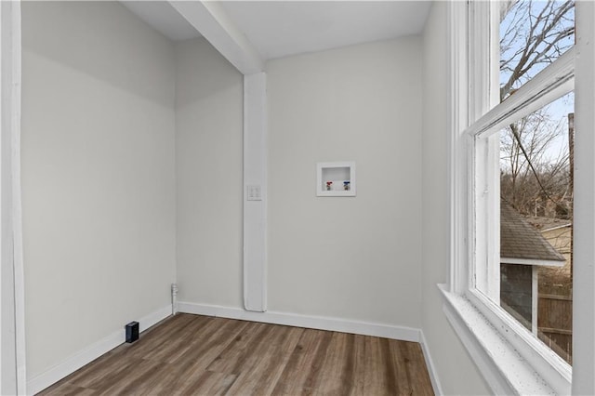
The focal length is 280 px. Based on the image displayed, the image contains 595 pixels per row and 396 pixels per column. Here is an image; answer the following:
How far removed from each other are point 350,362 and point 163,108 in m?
2.54

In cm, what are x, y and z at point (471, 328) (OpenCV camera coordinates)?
(55, 41, 88)

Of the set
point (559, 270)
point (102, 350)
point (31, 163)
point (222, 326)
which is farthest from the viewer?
point (222, 326)

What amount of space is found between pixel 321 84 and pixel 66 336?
2.49 metres

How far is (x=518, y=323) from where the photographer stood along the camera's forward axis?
790 mm

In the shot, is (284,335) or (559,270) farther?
(284,335)

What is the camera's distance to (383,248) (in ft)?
7.17

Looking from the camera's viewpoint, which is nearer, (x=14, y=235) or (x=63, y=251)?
(x=14, y=235)

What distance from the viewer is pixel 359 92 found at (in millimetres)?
2229

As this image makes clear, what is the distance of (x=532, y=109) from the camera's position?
718mm

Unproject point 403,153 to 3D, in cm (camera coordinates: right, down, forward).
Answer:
(81, -34, 215)

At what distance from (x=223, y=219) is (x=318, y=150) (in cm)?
106

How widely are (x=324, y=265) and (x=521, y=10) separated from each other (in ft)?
6.26

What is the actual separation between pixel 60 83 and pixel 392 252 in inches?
98.1

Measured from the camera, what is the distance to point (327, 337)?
2.14 metres

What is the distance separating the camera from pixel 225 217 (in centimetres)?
254

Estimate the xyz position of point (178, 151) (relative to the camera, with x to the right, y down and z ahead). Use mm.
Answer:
(-1126, -446, 2646)

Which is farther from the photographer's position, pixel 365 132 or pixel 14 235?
pixel 365 132

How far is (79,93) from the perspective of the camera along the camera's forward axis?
180 cm

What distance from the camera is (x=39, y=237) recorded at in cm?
157

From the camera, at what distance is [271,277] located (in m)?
2.43

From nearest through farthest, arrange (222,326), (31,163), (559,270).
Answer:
1. (559,270)
2. (31,163)
3. (222,326)

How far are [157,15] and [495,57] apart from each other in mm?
2421
